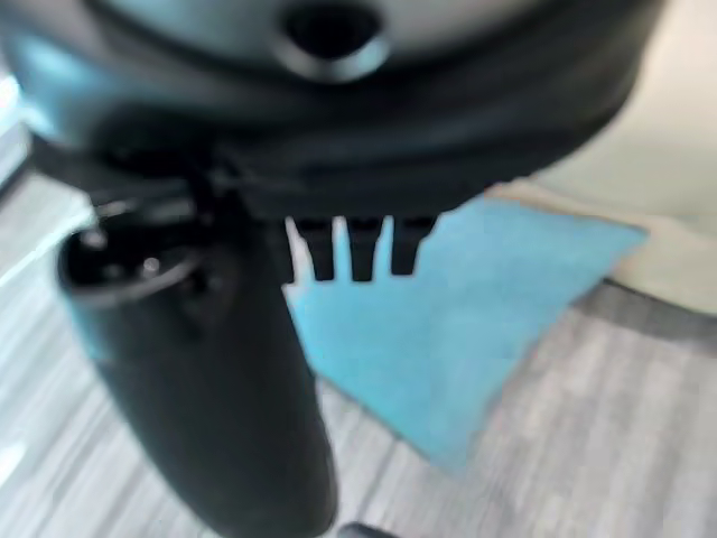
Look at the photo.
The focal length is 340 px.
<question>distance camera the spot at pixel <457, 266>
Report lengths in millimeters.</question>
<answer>416 mm.</answer>
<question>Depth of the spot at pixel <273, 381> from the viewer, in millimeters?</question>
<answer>81 mm.</answer>
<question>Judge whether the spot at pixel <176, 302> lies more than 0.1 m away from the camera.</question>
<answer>No.</answer>
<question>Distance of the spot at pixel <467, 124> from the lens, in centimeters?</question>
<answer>4.9 cm.</answer>
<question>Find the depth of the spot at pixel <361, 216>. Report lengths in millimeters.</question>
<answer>67 mm.</answer>
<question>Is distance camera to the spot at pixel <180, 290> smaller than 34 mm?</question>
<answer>No.</answer>
